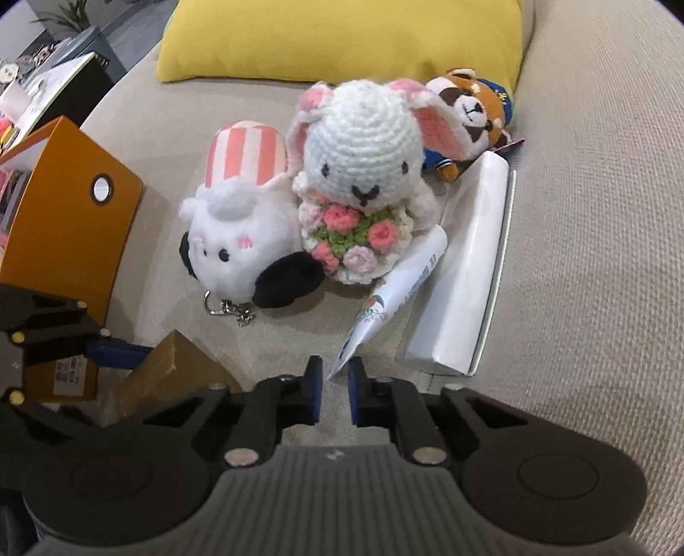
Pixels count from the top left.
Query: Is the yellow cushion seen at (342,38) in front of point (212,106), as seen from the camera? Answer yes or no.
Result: Yes.
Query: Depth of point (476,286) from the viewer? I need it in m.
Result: 0.17 m.
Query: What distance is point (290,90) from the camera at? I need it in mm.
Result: 282 mm.
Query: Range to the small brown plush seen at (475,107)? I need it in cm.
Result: 17 cm.
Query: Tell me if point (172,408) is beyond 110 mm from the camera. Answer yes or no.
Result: No.
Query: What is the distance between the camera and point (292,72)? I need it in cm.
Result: 27 cm.
